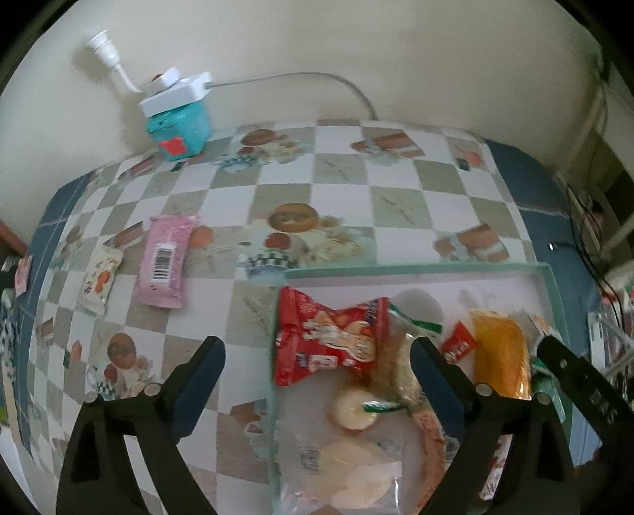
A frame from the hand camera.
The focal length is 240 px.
Tell me the distance from the viewpoint to the red pack at pixel column 329, row 341.
The red pack at pixel column 329, row 341 sits about 6.0 in away.
The orange pack at pixel column 499, row 357 — depth?
Roughly 5.4 in.
Report the depth value at the green-edged cracker pack at pixel column 400, row 357.
The green-edged cracker pack at pixel column 400, row 357 sits about 5.7 in away.
Seen from the camera, which is farther off, the pink pack at pixel column 165, row 262 or point column 470, row 449?
It would be the pink pack at pixel column 165, row 262.
